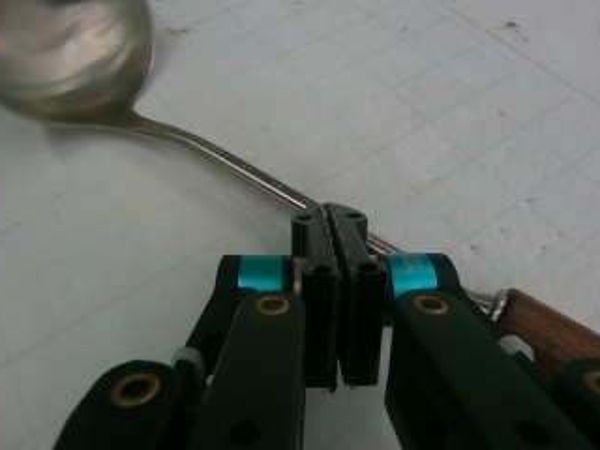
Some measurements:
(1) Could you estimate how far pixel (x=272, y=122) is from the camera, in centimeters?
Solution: Around 14.1 cm.
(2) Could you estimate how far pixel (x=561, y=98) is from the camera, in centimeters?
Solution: Around 14.8 cm.
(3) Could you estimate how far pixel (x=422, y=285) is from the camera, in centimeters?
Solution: Around 7.8 cm.
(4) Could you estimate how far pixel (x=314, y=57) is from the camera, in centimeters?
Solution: Around 15.9 cm.
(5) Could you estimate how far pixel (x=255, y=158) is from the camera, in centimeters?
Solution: Around 13.3 cm.
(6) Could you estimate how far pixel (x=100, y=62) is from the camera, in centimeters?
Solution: Around 15.2 cm.
